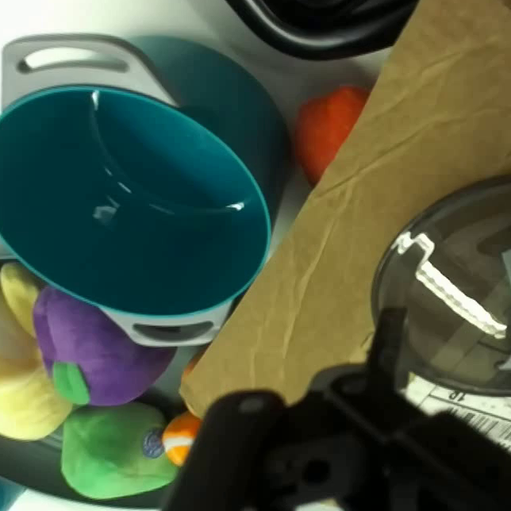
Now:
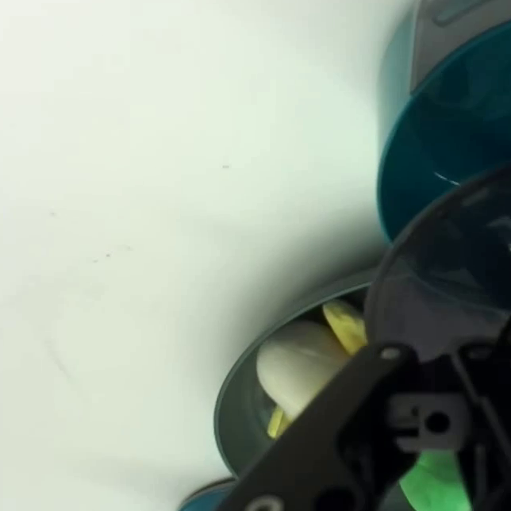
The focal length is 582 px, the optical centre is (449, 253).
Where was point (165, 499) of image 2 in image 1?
out of view
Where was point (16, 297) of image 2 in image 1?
out of view
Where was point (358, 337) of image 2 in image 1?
[25, 301]
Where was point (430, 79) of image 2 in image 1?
[13, 106]
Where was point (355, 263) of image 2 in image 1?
hidden
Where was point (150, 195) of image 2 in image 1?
out of view
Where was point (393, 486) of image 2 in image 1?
on the gripper
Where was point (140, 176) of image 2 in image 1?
out of view
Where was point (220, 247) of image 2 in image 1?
out of view
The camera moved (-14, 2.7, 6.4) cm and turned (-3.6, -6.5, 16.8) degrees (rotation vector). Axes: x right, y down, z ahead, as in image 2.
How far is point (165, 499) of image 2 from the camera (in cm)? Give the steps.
Match in image 1: out of view, so can't triangulate
Depth: about 41.9 cm
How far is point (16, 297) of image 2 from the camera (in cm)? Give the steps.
Match in image 1: out of view, so can't triangulate
Depth: about 29.1 cm
